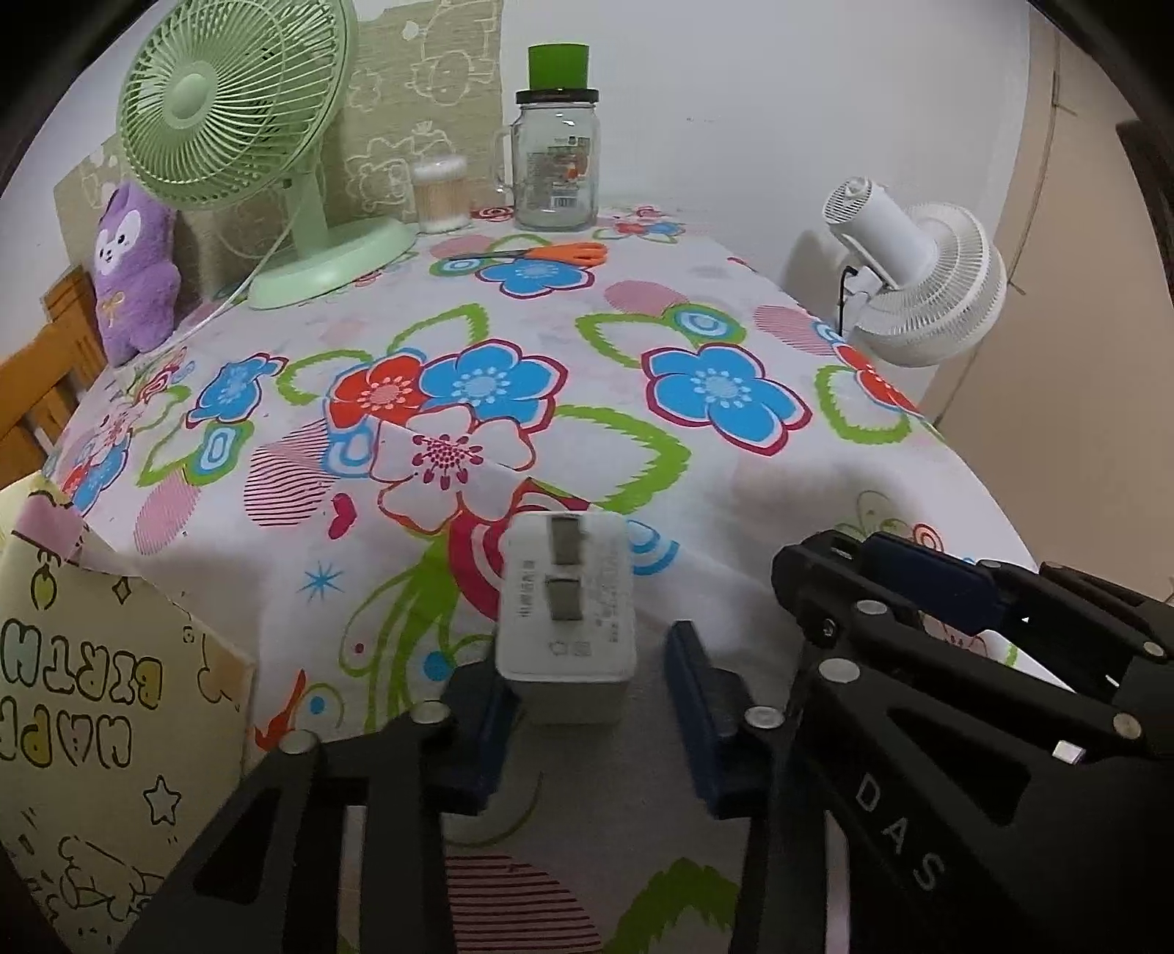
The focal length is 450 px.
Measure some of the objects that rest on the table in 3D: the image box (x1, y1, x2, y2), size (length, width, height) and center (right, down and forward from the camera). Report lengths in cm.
- white power adapter: [496, 510, 636, 724], [4.1, 2.7, 4.7], [-0.5, 3.7, 10.3] cm

